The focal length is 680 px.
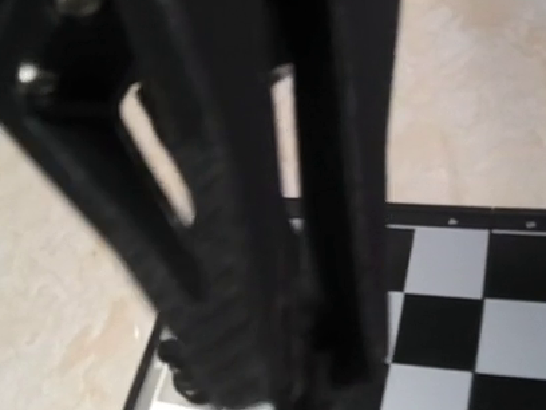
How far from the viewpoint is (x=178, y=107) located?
0.082 metres

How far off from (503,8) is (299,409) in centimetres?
34.5

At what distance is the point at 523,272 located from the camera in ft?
0.877

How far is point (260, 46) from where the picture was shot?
0.279ft

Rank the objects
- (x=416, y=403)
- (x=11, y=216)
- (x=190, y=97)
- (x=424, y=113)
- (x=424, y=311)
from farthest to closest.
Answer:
(x=11, y=216) > (x=424, y=113) > (x=424, y=311) > (x=416, y=403) > (x=190, y=97)

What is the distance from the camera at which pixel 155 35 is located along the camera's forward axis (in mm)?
80

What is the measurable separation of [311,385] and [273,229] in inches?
1.07

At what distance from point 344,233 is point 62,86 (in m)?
0.051

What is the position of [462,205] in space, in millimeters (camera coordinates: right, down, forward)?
(83, 1, 295)

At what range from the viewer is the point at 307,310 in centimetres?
10.4

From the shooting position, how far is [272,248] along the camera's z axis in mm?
85

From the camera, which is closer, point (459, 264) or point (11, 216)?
point (459, 264)

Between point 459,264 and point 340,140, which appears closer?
point 340,140

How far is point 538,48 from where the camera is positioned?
355 millimetres

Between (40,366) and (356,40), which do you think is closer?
(356,40)

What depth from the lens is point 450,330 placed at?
0.263 meters

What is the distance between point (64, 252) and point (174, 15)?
1.034 ft

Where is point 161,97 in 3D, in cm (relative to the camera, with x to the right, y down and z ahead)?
(-1.4, -1.3, 8.3)

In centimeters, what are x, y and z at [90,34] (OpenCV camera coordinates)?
(-2.7, -2.5, 9.7)

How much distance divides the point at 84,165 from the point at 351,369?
0.170 feet

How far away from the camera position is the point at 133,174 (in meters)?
0.109

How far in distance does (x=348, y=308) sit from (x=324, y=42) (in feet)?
0.127

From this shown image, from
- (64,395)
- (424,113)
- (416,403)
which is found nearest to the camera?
(416,403)
